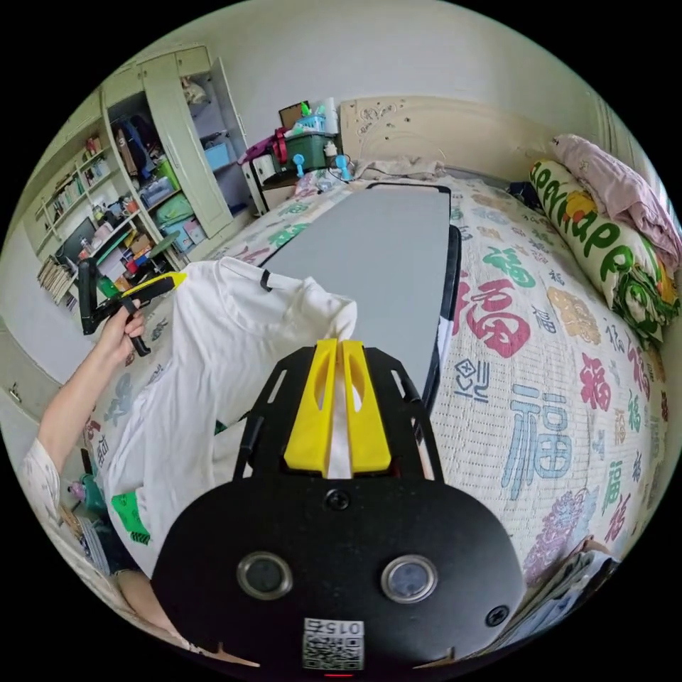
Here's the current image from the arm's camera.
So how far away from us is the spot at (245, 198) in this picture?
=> 282.2 centimetres
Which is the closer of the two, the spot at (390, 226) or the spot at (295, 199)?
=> The spot at (390, 226)
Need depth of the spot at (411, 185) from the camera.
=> 112.9 centimetres
